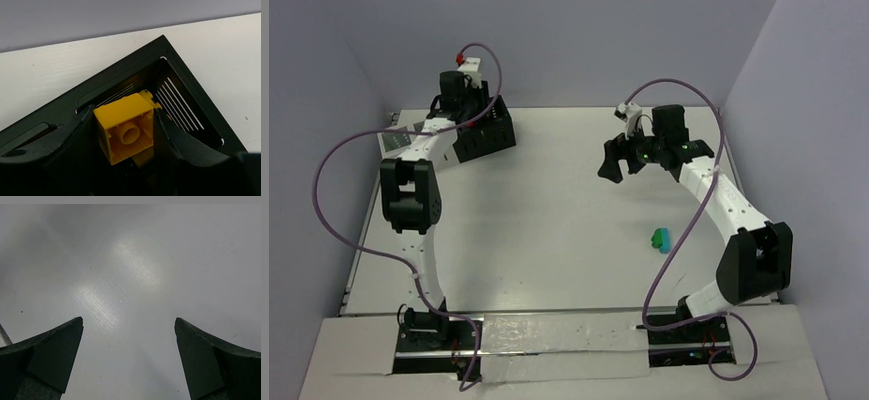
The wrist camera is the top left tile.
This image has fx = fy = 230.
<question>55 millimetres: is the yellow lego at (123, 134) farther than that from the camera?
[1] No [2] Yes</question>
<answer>[2] Yes</answer>
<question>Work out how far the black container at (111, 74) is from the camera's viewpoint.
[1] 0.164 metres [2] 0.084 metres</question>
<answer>[1] 0.164 metres</answer>
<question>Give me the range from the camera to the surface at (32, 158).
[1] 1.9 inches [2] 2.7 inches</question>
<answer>[2] 2.7 inches</answer>
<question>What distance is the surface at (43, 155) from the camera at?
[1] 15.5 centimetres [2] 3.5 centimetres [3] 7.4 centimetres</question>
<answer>[3] 7.4 centimetres</answer>
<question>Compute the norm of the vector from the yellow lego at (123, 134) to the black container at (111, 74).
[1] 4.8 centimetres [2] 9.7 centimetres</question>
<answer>[1] 4.8 centimetres</answer>
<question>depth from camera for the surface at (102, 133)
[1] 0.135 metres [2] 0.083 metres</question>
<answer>[1] 0.135 metres</answer>
